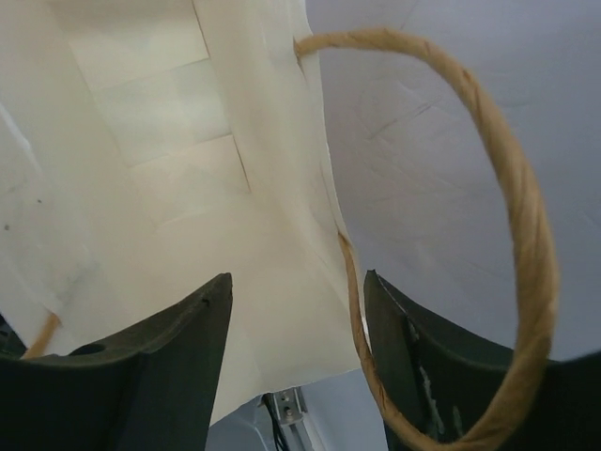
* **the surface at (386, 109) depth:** 238 millimeters
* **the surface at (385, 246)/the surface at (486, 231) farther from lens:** The surface at (385, 246)
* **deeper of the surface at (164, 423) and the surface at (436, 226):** The surface at (436, 226)
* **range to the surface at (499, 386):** 47 millimeters
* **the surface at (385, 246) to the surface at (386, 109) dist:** 93 millimeters
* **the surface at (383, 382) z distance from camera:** 110 millimeters
